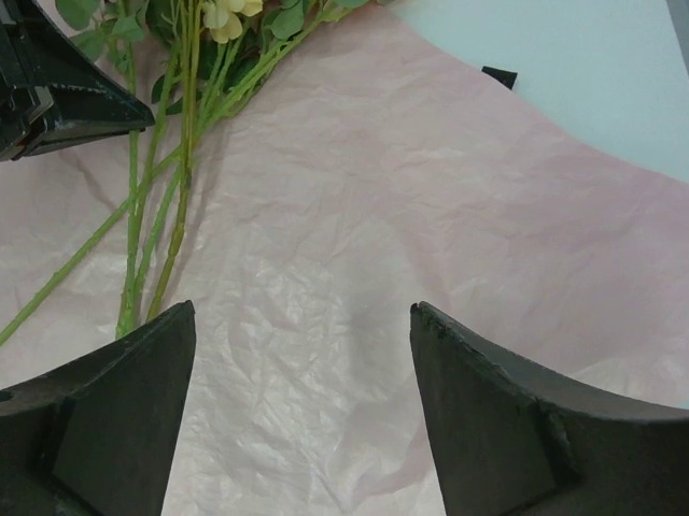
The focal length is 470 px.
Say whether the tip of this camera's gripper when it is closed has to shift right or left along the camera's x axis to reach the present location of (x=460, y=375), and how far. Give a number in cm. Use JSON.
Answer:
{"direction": "right", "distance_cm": 3.9}

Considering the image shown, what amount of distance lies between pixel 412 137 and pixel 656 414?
0.294 metres

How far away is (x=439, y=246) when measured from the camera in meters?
0.302

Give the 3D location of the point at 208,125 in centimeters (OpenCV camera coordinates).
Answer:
(-9.8, -9.6, 32.9)

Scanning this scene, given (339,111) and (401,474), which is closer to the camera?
(401,474)

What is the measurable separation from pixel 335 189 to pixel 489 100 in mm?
129

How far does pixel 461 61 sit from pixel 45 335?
0.355 m

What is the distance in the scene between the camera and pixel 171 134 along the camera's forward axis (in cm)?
33.7

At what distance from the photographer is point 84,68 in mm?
266

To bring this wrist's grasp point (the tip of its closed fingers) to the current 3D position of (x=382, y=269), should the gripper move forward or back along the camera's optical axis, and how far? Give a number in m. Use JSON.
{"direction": "forward", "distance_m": 0.151}

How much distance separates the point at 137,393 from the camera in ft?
0.309

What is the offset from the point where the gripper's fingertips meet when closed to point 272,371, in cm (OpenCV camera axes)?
(-3.0, 5.3, 13.7)

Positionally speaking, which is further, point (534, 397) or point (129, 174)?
point (129, 174)

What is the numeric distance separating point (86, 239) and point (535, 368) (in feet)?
1.019

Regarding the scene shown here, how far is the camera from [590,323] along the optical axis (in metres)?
0.255

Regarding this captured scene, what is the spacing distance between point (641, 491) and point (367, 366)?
232 millimetres

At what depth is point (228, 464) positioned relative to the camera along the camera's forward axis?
0.269m

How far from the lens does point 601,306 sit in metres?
0.257

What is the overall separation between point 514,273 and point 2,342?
32.8cm

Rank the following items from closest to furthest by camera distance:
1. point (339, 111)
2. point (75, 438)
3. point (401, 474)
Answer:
point (75, 438), point (401, 474), point (339, 111)

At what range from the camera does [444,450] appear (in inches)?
4.54

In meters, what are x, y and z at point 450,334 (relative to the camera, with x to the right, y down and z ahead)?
(0.025, 0.018, 0.113)

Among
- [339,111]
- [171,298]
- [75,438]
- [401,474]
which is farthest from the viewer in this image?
[339,111]

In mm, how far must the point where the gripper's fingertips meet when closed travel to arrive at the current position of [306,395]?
148

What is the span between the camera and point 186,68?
30.8 centimetres

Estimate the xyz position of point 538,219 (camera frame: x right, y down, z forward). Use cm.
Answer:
(11.8, -2.3, 29.6)

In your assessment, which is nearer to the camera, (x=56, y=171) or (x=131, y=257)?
(x=131, y=257)
